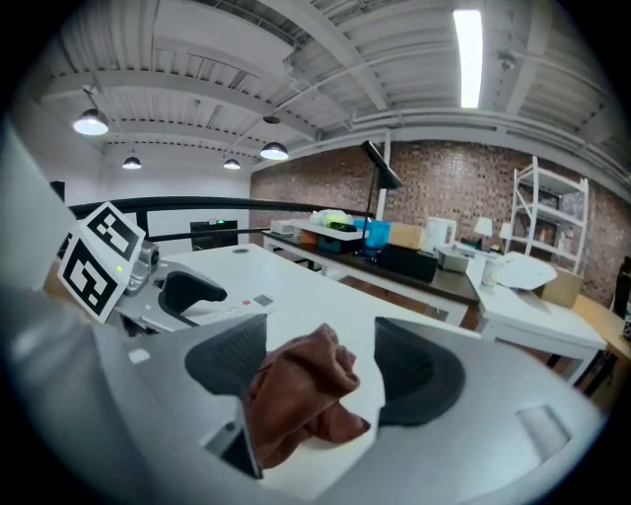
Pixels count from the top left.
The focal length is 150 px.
**Question:** quick check: pixel [214, 171] or pixel [449, 215] closer to cam?
**Answer:** It's pixel [449, 215].

**Question:** what depth is pixel [328, 116] at
**Answer:** It's 8.5 ft away.

**Question:** I'd like to know which is nearer the camera: pixel [335, 205] or pixel [215, 226].
**Answer:** I'd say pixel [335, 205].

**Question:** Camera distance of pixel [340, 200]?
**Answer:** Approximately 10.4 ft.

**Question:** Does pixel [203, 186] lie beyond 11 ft of the camera? (Y/N)
**Answer:** Y

**Question:** Give me the direct distance from pixel [328, 116] to pixel [214, 171].
**Answer:** 15.0 ft or so.

